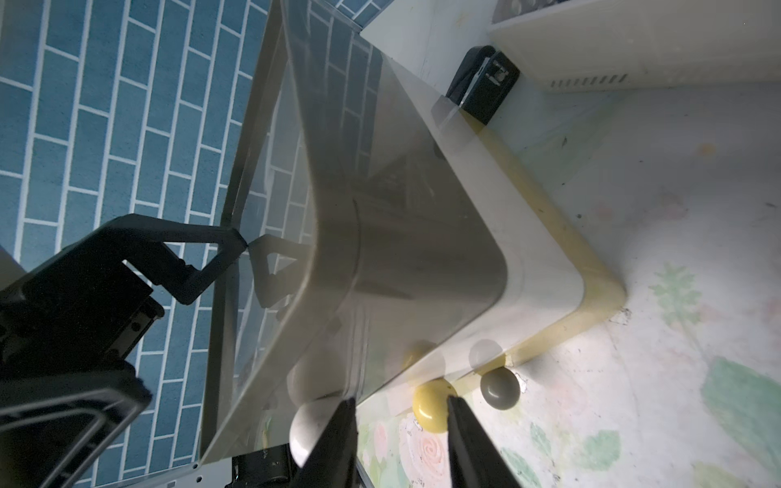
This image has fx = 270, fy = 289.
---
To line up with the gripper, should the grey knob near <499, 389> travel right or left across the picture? left
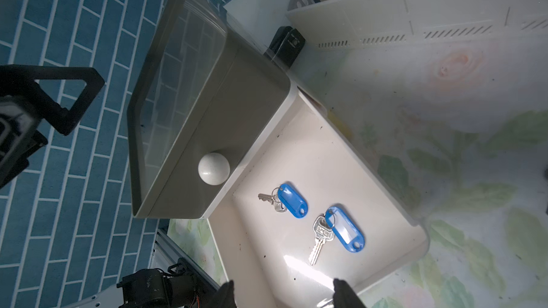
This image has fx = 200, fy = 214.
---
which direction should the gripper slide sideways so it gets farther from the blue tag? left
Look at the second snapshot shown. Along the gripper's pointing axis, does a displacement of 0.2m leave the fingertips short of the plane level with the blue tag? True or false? false
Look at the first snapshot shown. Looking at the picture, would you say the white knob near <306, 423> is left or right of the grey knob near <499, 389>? left
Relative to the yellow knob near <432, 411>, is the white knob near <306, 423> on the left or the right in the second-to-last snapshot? left
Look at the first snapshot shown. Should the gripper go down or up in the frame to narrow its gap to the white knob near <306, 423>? down
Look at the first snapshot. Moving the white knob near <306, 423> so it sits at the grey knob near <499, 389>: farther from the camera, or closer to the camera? farther
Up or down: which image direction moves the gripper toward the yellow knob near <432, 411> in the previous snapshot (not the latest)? down
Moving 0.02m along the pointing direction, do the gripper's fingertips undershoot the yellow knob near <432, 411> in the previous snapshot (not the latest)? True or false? true
